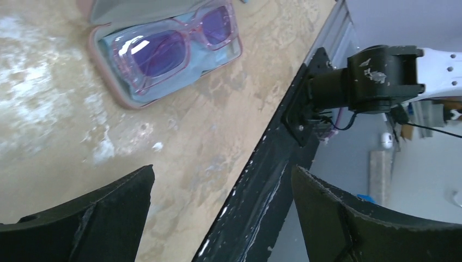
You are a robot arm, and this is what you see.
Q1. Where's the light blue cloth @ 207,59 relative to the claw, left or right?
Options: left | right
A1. left

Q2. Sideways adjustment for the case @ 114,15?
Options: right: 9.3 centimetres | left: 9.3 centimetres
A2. left: 9.3 centimetres

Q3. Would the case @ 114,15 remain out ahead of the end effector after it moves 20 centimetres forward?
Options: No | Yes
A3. No

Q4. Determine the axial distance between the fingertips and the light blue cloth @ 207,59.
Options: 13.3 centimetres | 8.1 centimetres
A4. 13.3 centimetres

